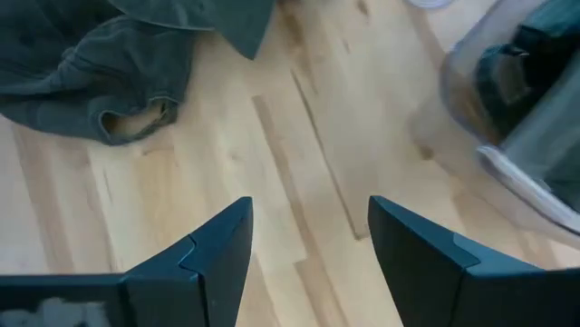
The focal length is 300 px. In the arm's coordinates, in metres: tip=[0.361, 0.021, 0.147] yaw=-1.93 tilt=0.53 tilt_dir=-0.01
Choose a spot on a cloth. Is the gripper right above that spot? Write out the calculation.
Cloth: pixel (95, 55)
Spot straight below the gripper: (334, 208)
Gap right in the picture ≈ -0.207 m
Gap up in the picture ≈ 0.134 m
Picture right, in the arm's axes = (cos(yaw), sin(yaw)) = (cos(-1.93), sin(-1.93)) = (-0.352, -0.936)
Picture up, in the arm's axes = (-sin(yaw), cos(yaw)) = (0.936, -0.352)
Move = gap right · picture right + gap up · picture up = -0.207 · (-0.352, -0.936) + 0.134 · (0.936, -0.352) = (0.198, 0.147) m
New position = tip + move = (0.361, 0.021) + (0.198, 0.147) = (0.559, 0.168) m
Distance to move = √(0.198² + 0.147²) = 0.247 m
Lined up (within 0.02 m)? 0.247 ≥ 0.02, so no
